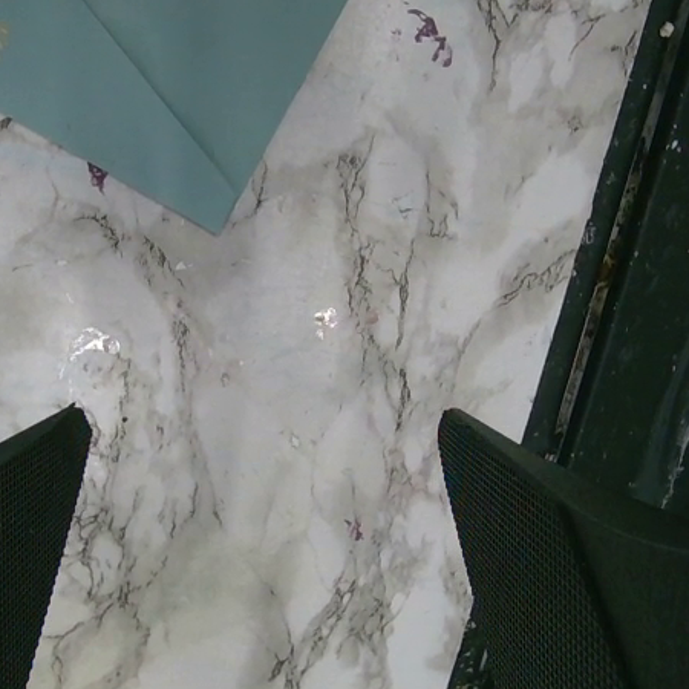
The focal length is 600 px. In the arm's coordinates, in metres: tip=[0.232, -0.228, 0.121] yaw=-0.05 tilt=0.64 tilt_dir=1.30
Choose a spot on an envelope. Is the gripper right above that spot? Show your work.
Envelope: at (164, 78)
Where the gripper would land: (233, 330)
Gap right in the image ≈ -0.023 m
Gap up in the image ≈ 0.097 m
Image right, in the arm's axes = (cos(yaw), sin(yaw)) = (cos(-0.05), sin(-0.05)) = (0.999, -0.050)
Image up, in the arm's axes = (-sin(yaw), cos(yaw)) = (0.050, 0.999)
Move = gap right × image right + gap up × image up = -0.023 × (0.999, -0.050) + 0.097 × (0.050, 0.999) = (-0.018, 0.098) m
Target = tip + move = (0.232, -0.228) + (-0.018, 0.098) = (0.214, -0.130) m
Length of the move = √((-0.018)² + 0.098²) = 0.100 m
Lined up (within 0.02 m)? 0.100 ≥ 0.02, so no
